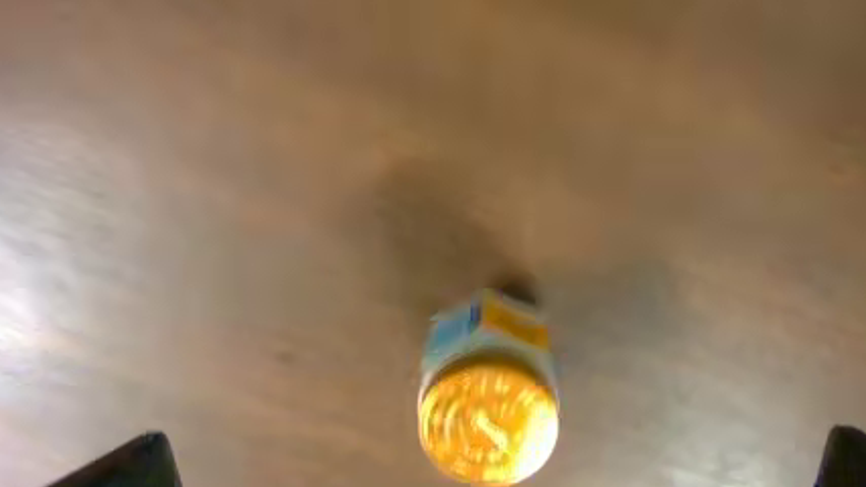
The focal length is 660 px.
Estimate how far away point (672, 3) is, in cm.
20.8
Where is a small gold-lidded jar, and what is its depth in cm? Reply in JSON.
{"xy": [487, 414], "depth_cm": 19.0}
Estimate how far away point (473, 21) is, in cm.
21.0
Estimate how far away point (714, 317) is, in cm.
23.8
